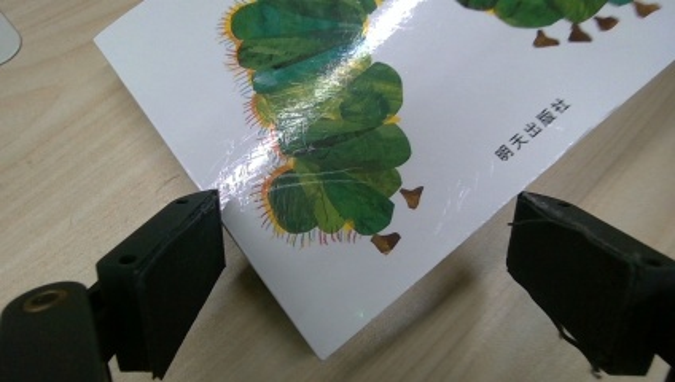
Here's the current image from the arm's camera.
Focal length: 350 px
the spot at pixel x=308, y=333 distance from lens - 96 mm.
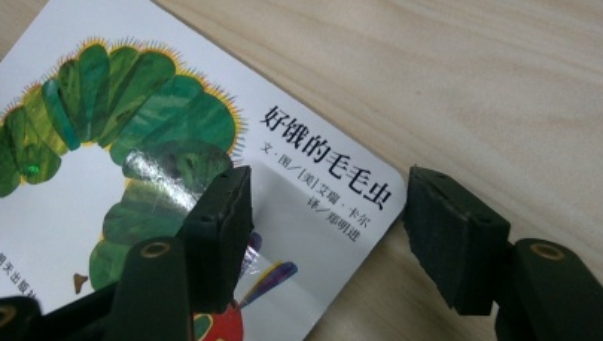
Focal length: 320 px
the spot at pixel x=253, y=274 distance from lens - 119 mm.
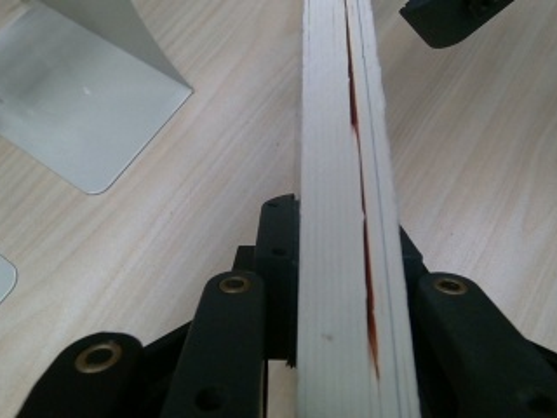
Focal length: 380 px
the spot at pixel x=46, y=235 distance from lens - 199 mm.
